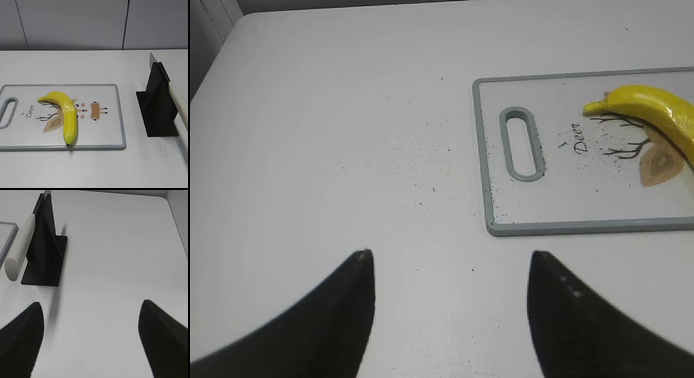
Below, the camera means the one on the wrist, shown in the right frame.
**Question:** Estimate depth: the board seen at x=529, y=228.
**Answer:** Approximately 14.4 inches.

**Question:** How far should the hand move laterally to line up with the board seen at x=529, y=228?
**Answer:** Right 3.0 inches.

